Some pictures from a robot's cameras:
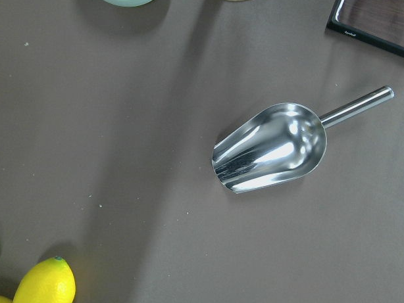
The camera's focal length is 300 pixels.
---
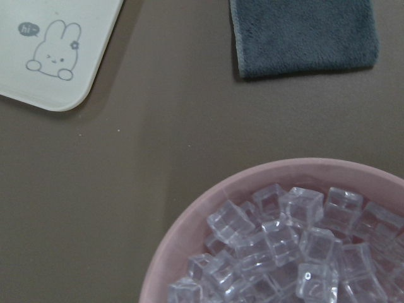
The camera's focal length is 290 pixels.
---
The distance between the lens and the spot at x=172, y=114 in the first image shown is 421 mm.
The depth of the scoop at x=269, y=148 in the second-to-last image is 395 mm.
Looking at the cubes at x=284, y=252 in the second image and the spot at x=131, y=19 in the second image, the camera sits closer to the cubes at x=284, y=252 in the second image.
